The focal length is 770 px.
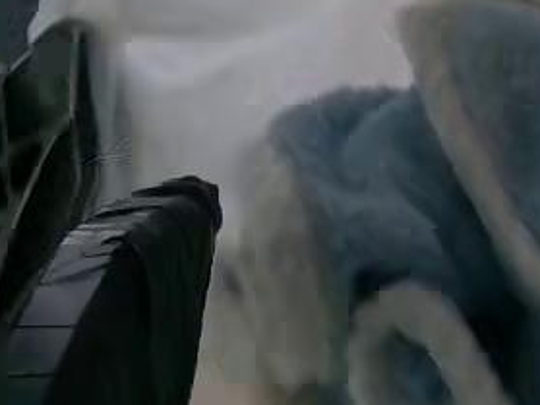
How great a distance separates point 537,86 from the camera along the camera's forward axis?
0.356ft

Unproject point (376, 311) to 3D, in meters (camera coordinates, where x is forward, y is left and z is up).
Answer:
(0.098, -0.014, -0.014)

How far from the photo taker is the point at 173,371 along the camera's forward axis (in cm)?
8.4

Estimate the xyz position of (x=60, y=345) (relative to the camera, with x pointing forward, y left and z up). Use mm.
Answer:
(65, 16, -11)

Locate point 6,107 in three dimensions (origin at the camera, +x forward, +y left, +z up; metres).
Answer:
(0.144, 0.047, 0.018)

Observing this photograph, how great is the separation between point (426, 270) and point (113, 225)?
40 millimetres

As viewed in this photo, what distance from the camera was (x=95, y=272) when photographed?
0.242ft

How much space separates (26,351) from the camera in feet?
0.212

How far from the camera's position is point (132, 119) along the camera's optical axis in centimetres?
14.7

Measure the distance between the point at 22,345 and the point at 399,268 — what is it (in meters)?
0.050

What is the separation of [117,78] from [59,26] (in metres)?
0.014

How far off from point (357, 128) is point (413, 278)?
2.3 centimetres

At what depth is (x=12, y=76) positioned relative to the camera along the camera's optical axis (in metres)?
0.149

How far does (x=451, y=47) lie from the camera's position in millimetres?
105

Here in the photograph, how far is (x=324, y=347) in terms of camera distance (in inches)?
4.01

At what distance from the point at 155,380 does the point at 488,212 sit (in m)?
0.046

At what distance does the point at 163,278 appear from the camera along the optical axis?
0.082 metres
